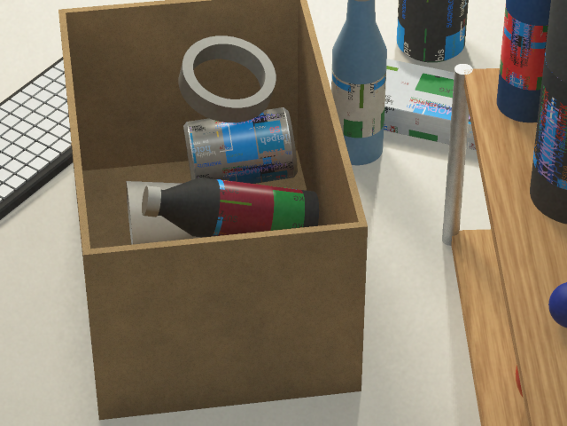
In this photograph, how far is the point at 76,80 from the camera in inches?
80.44

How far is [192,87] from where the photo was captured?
6.347 ft

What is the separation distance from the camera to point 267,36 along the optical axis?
2.04 m

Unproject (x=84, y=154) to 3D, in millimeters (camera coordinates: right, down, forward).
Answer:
(-221, -65, 2113)

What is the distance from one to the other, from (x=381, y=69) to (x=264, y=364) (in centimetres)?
39.7

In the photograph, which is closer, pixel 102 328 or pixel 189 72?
pixel 102 328

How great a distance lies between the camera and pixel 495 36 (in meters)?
2.32

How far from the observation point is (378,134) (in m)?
2.12

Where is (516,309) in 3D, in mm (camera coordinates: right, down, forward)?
(201, 83, 1640)

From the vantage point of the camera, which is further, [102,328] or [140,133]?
[140,133]

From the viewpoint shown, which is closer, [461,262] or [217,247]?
[217,247]

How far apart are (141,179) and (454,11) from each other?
0.43m

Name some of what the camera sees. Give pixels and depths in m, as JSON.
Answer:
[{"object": "bottle", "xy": [231, 207], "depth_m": 1.886}]

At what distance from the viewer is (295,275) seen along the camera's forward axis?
5.784ft

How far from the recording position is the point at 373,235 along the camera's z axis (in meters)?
2.05

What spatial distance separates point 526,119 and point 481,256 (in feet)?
0.74

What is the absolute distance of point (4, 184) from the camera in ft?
6.87

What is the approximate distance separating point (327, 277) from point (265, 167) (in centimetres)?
21.9
